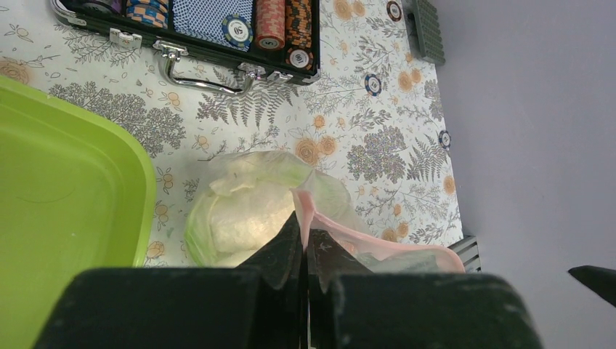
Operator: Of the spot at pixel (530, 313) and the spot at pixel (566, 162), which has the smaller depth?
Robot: The spot at pixel (566, 162)
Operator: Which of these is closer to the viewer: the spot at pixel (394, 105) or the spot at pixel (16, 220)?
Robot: The spot at pixel (16, 220)
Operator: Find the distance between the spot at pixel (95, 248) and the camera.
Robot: 30.9 cm
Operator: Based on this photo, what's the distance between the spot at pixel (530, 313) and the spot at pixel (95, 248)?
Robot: 79.1 cm
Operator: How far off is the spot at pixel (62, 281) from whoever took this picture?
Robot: 29.3 cm
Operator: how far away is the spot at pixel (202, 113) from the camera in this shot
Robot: 38.3 cm
